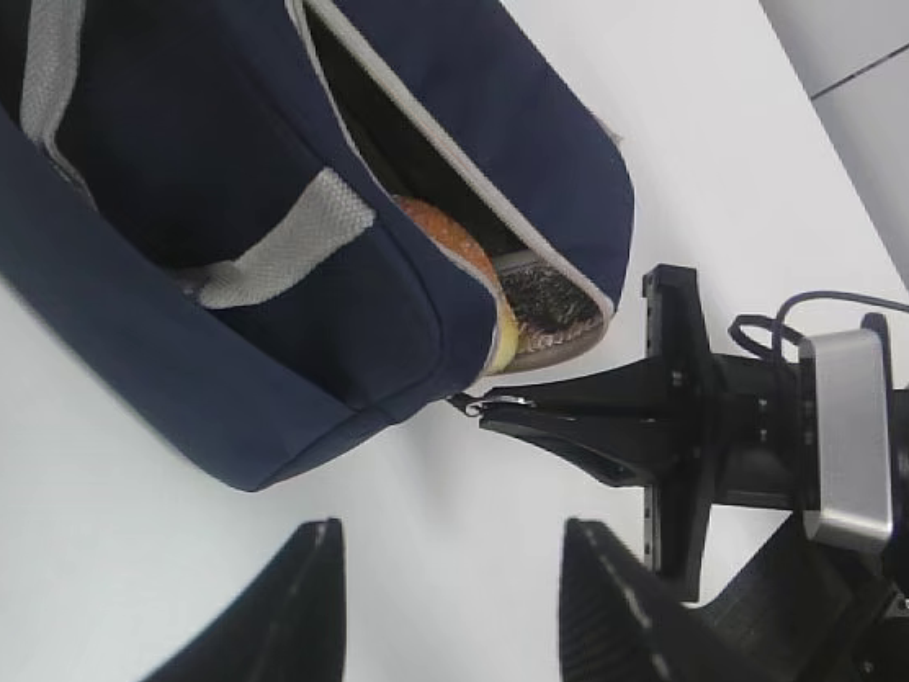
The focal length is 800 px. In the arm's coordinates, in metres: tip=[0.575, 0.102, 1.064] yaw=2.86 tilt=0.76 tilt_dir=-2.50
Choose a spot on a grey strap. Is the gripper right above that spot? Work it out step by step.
Grey strap: pixel (46, 80)
Where the gripper would land: (117, 560)
Error right in the picture ≈ -0.055 m
Error up in the picture ≈ 0.144 m
Picture right, in the arm's axes = (cos(yaw), sin(yaw)) = (cos(2.86), sin(2.86)) = (-0.961, 0.278)
Picture up, in the arm's axes = (-sin(yaw), cos(yaw)) = (-0.278, -0.961)
Move = error right × picture right + error up × picture up = -0.055 × (-0.961, 0.278) + 0.144 × (-0.278, -0.961) = (0.013, -0.154) m
Goal = tip + move = (0.575, 0.102) + (0.013, -0.154) = (0.588, -0.052) m
Length of the move = √(0.013² + (-0.154)²) = 0.155 m
Lined up (within 0.02 m)? 0.155 ≥ 0.02, so no
